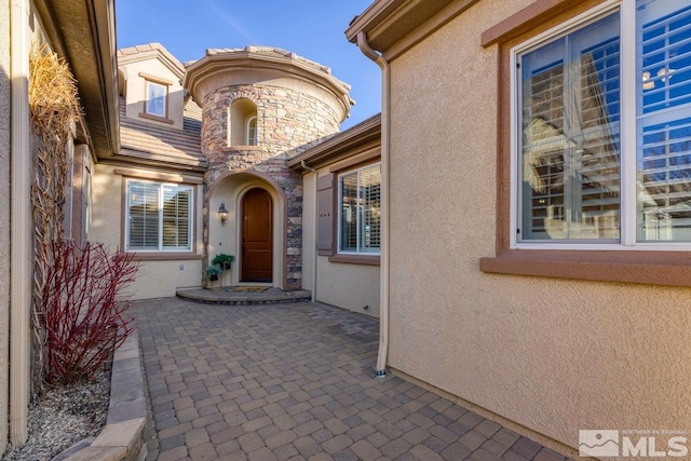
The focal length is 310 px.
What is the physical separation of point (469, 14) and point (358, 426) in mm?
3527

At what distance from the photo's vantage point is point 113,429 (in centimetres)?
200

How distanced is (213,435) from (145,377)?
146 centimetres

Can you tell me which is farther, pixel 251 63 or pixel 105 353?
pixel 251 63

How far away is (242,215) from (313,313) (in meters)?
3.85

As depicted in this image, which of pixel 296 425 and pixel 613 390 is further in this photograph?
pixel 296 425

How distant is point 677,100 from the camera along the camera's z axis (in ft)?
5.95

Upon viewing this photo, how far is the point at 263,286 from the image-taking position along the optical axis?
8094 mm

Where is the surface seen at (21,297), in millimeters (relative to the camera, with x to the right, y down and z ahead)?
(-2032, 419, 1965)

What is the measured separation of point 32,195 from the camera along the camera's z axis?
91.8 inches

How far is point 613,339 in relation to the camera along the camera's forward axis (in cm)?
191

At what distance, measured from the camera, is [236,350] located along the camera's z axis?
408cm

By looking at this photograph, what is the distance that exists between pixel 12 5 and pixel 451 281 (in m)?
3.62

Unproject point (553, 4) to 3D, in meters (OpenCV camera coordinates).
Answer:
(1.43, -1.55, 2.16)

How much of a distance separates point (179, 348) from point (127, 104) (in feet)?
26.1

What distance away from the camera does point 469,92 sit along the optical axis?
2674 mm

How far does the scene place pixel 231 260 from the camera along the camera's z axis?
809cm

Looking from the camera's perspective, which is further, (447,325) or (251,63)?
(251,63)

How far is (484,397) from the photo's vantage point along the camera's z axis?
252 cm

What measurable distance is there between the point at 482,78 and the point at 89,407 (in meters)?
4.07

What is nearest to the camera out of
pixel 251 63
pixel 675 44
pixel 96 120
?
pixel 675 44

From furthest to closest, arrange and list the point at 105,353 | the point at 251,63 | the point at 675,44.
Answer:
the point at 251,63
the point at 105,353
the point at 675,44

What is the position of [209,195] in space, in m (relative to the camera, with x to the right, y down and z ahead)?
(-3.45, -0.88, 7.99)
